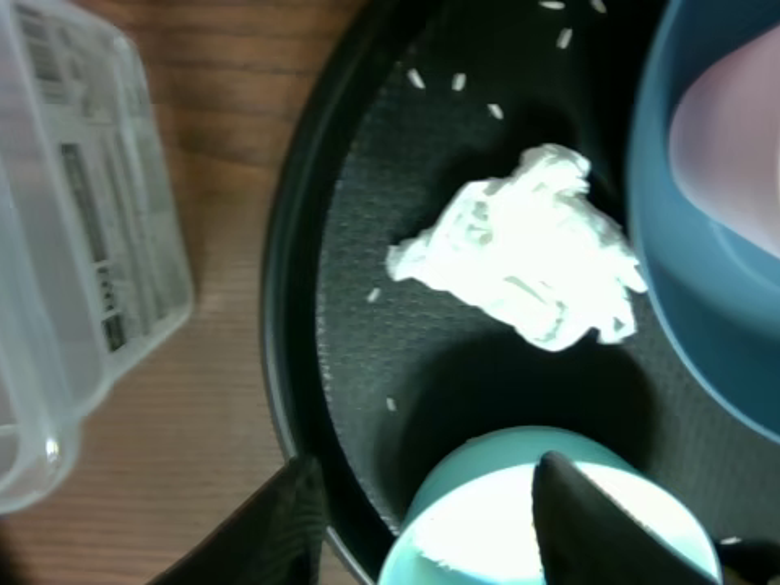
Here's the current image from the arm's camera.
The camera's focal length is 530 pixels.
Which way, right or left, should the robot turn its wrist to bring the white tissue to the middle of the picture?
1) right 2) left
1) right
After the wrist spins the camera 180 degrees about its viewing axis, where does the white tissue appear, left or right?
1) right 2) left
2) left
